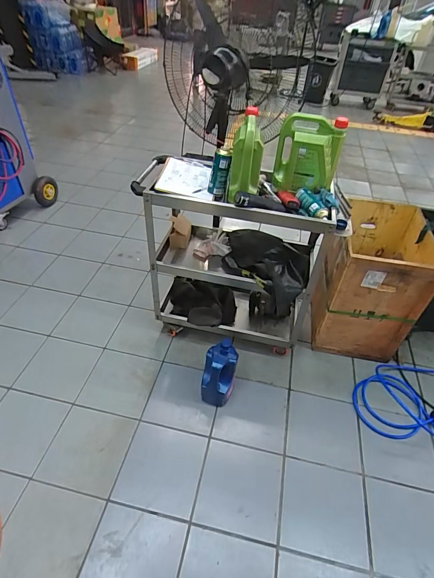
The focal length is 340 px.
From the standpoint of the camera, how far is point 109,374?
1.644 m

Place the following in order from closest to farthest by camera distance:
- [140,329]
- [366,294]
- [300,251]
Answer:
[366,294] < [300,251] < [140,329]

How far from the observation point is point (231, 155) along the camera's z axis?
3.980ft

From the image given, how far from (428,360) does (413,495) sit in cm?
74.0

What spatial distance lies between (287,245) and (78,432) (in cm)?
125.5

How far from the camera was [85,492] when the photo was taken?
1274mm

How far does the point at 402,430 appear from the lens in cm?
155.5

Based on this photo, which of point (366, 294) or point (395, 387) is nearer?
point (366, 294)

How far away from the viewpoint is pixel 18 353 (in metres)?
1.698

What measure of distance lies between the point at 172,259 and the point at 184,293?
23.7 centimetres

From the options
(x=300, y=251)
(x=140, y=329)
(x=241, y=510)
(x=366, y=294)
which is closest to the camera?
(x=241, y=510)

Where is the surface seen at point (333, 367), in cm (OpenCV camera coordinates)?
(59.3, 39.7, 173.7)

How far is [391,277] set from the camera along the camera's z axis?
1437mm

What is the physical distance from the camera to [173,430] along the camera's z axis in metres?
1.472

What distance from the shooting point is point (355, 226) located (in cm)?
184.9

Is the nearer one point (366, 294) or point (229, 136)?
point (366, 294)

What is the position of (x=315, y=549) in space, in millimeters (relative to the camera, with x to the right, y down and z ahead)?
(348, 921, 1206)

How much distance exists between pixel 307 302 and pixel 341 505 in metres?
0.796

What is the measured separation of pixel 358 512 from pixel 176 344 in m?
1.053

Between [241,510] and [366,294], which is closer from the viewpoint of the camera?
[241,510]

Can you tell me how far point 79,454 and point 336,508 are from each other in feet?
3.380

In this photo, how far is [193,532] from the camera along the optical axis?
1198 mm

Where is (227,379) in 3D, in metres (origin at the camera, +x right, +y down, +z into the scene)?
(0.044, 0.386, 1.449)
